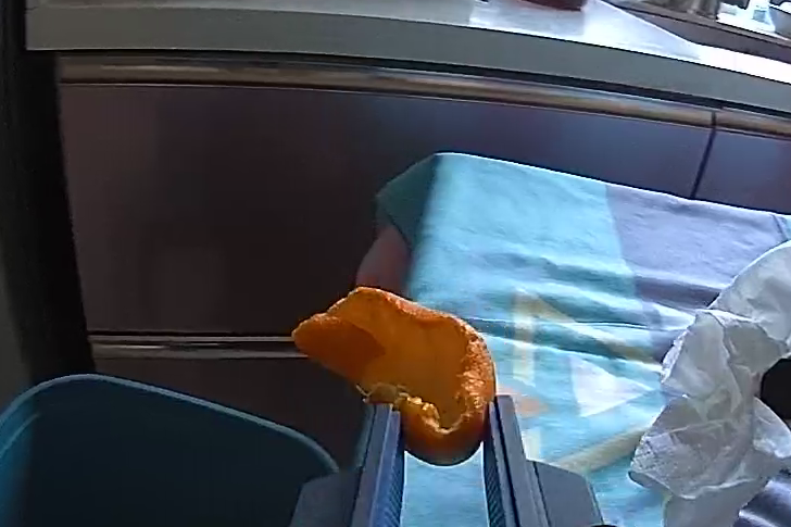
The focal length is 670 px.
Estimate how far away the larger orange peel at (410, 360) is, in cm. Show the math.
Real size ≈ 2.5 cm
Edges: (373, 401), (453, 315)
Size in the image = √((453 - 373)² + (401 - 315)²) = 117 px
Depth = focal length · real size / size in the image = 670 · 2.5 / 117 = 14.3 cm
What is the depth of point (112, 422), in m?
0.327
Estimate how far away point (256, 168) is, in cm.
64.0
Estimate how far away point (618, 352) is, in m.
0.345
